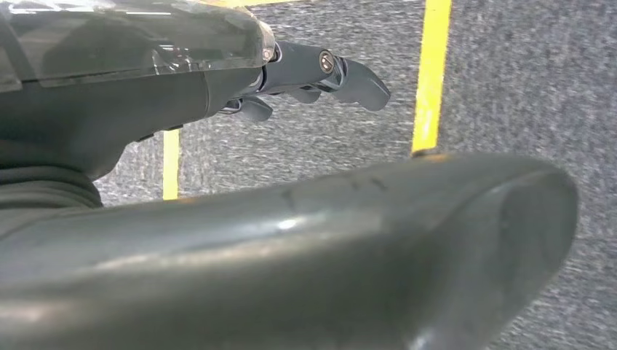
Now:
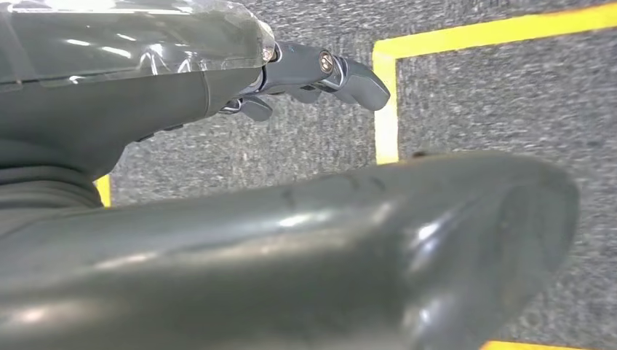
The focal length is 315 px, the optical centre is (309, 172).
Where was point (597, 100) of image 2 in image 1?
out of view
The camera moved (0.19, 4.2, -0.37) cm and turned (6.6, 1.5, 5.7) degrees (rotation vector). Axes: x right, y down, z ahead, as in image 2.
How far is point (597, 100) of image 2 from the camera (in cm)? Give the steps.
Match in image 1: out of view, so can't triangulate
Depth by eye ≈ 24.0 cm
